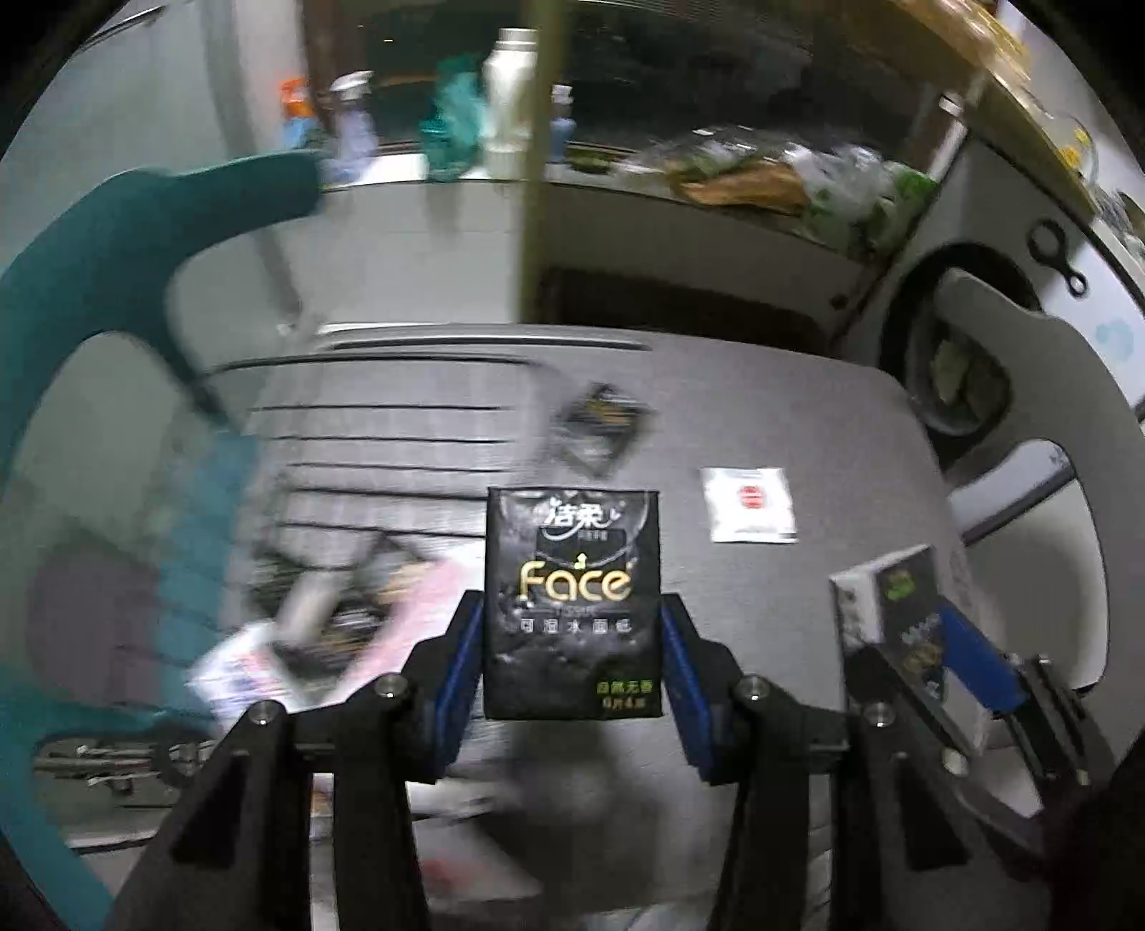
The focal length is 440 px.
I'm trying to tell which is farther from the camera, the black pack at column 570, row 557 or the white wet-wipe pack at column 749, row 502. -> I'd go with the white wet-wipe pack.
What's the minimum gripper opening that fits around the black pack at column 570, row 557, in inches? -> I'd put it at 1.9 inches.
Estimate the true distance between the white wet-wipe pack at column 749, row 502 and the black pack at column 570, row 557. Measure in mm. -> 205 millimetres
